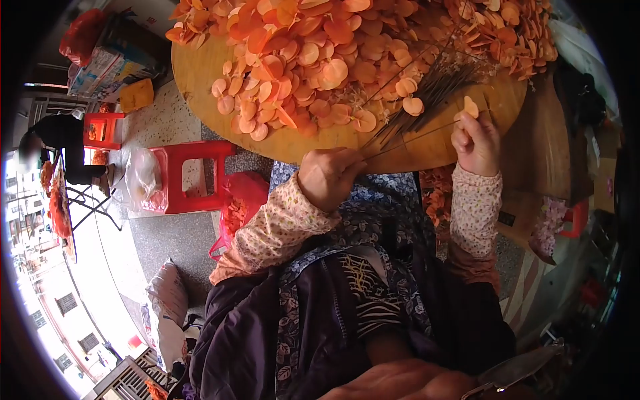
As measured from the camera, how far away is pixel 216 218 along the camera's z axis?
1151 millimetres

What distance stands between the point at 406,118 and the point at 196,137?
4.131 feet

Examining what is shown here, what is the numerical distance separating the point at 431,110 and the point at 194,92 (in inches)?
17.36

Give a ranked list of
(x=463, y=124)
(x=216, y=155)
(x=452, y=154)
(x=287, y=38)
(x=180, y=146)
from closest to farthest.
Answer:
(x=463, y=124) < (x=287, y=38) < (x=452, y=154) < (x=180, y=146) < (x=216, y=155)

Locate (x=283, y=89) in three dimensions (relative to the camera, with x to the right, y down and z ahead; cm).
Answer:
(-5.2, -15.5, 26.8)

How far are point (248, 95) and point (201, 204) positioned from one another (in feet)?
2.454

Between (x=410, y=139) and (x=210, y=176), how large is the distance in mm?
1149

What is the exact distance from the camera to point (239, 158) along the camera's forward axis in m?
1.089

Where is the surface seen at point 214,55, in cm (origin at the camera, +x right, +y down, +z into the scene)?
(-21.3, -28.7, 30.4)

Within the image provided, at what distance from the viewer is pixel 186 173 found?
3.721 feet

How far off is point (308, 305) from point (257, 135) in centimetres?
26.0

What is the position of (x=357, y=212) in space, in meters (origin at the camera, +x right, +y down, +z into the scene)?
(0.075, 0.034, 0.392)

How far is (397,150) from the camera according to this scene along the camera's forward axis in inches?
11.50

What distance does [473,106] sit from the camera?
17.4 centimetres

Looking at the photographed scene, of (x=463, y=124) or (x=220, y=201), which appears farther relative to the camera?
(x=220, y=201)

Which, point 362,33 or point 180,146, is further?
point 180,146

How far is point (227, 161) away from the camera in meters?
1.101

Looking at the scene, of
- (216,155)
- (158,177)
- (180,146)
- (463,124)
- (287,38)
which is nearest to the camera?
(463,124)

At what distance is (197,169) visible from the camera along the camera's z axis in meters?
1.126

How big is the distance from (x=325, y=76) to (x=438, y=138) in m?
0.199

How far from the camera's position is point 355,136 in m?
0.296

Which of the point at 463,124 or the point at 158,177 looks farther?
the point at 158,177

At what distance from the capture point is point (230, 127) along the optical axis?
31.7 centimetres
